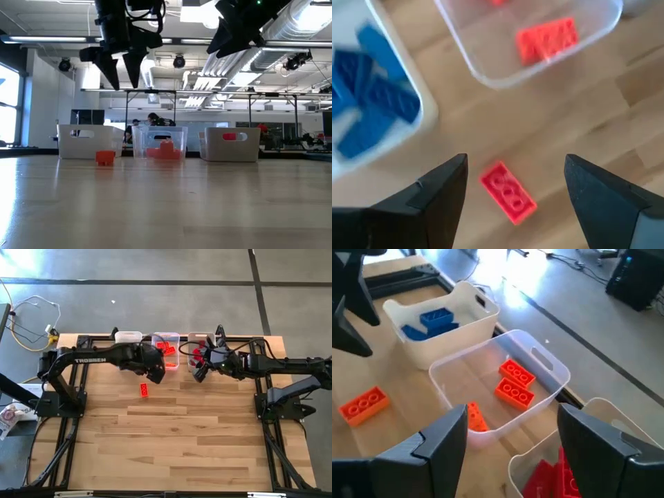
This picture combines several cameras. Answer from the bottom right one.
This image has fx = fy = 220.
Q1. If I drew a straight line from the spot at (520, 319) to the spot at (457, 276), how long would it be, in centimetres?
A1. My estimate is 92.2 cm.

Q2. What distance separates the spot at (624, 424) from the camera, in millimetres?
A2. That's 329 mm.

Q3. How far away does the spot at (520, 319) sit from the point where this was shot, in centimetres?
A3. The camera is 208.1 cm from the spot at (520, 319).

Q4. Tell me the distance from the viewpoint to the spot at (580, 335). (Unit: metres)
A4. 2.046 m.

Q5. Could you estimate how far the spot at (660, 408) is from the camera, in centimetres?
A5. 161.5 cm from the camera.

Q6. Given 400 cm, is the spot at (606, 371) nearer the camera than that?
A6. yes

